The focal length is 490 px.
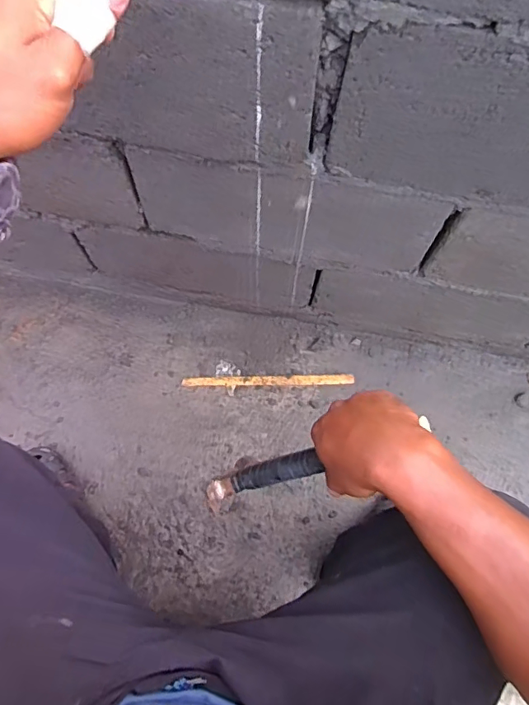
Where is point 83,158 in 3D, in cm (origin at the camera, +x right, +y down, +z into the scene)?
(-22.7, -24.4, 61.6)

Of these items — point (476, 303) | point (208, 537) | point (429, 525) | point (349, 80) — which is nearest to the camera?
point (429, 525)

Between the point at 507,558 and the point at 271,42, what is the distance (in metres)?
0.44

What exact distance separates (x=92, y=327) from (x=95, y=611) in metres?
0.63

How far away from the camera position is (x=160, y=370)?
976 millimetres

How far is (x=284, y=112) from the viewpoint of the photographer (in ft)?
1.57

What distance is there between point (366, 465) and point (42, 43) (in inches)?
13.40

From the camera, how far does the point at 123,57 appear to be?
45.0 centimetres

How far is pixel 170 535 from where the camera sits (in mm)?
893

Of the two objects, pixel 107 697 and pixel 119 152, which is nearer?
pixel 107 697

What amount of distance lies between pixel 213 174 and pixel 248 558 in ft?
2.17

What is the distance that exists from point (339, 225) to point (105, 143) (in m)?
0.31

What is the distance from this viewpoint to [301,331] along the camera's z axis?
3.293 ft

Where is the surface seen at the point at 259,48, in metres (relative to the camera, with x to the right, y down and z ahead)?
(-0.005, -0.261, 0.420)

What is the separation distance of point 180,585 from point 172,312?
1.686 feet

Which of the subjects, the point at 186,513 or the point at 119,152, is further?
the point at 186,513

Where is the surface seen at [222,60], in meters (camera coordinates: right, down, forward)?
(-0.038, -0.260, 0.437)

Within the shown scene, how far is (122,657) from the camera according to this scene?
0.47 m

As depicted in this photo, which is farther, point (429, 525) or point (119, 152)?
point (119, 152)

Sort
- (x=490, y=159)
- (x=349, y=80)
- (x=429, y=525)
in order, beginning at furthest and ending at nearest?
(x=490, y=159) → (x=349, y=80) → (x=429, y=525)

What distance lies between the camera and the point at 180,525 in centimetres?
90.0

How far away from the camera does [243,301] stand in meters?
0.97

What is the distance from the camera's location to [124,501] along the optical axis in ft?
2.96
